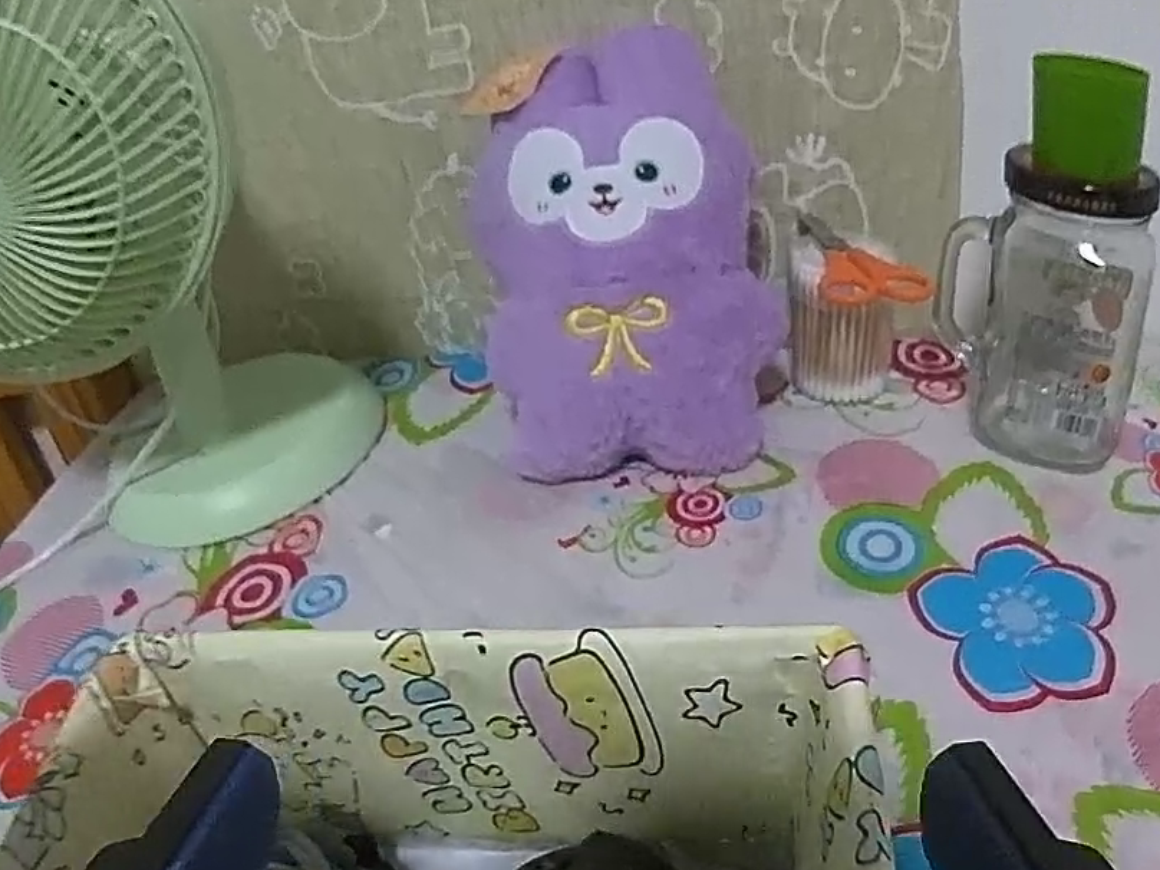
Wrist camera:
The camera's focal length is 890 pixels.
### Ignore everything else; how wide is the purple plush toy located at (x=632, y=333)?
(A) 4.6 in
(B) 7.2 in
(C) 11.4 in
A

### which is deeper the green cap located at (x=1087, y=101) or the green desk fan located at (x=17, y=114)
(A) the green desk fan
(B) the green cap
B

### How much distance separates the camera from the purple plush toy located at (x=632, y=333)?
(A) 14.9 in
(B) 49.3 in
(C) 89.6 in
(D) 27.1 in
A

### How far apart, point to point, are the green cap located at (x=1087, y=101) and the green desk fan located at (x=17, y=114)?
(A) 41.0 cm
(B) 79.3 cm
A

